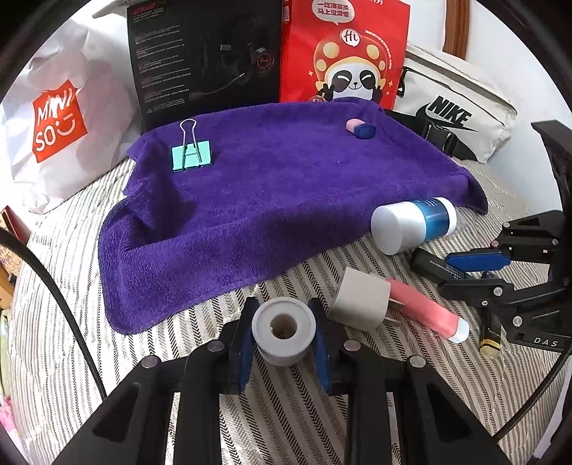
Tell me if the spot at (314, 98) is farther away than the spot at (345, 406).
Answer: yes
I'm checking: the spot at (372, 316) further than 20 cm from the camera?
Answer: no
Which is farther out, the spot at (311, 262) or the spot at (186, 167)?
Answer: the spot at (186, 167)
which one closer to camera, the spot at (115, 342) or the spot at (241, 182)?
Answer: the spot at (115, 342)
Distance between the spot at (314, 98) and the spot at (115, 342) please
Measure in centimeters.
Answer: 37.7 cm
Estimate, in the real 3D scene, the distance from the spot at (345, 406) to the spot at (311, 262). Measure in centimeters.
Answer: 9.4 cm
